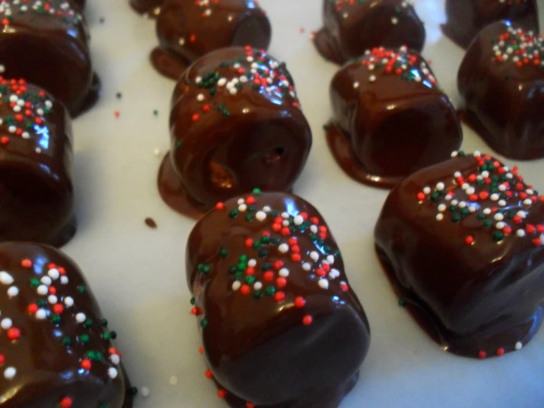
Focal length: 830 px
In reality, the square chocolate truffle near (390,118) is 3.0cm wide.
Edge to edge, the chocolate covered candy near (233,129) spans 3.3cm.
